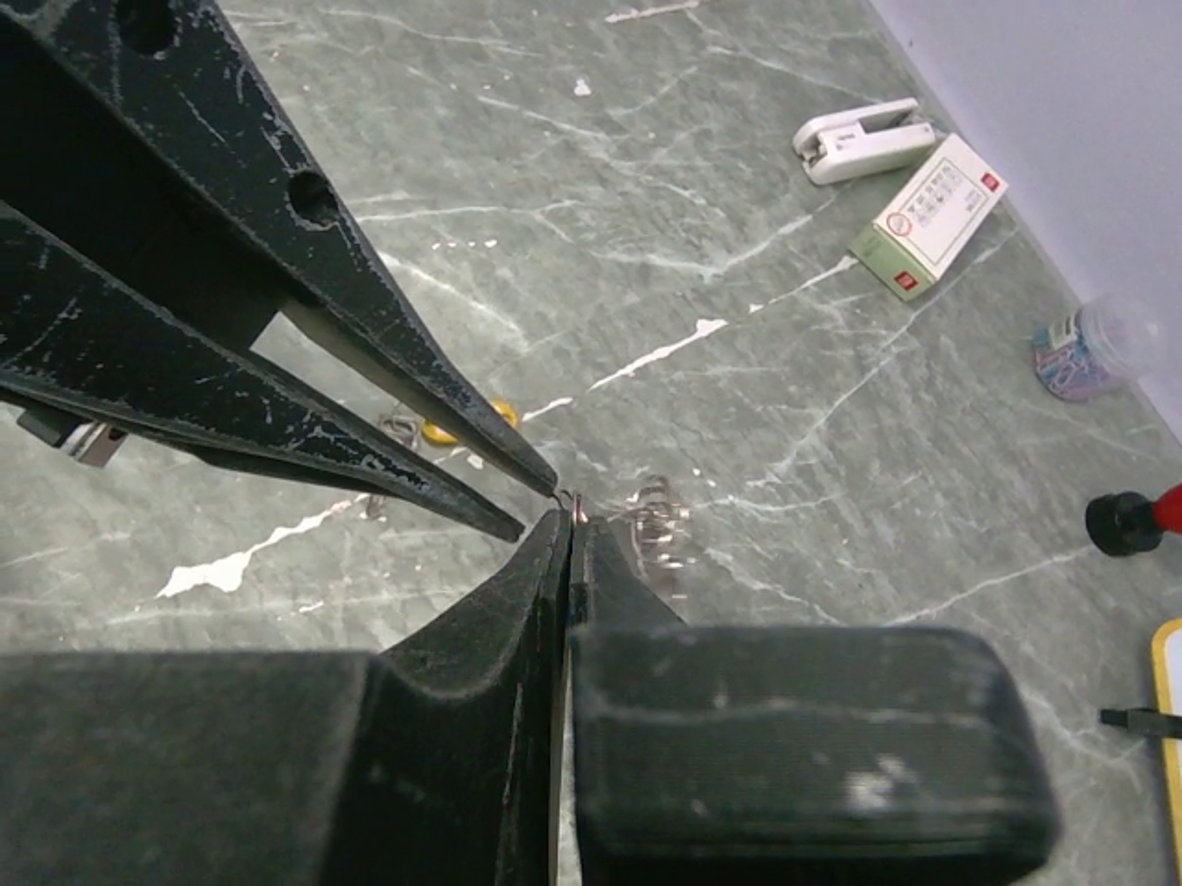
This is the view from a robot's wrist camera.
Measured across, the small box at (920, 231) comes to 52 millimeters.
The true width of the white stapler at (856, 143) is 43 millimeters.
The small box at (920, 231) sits 463 millimeters from the camera.
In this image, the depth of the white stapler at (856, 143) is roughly 481 millimeters.
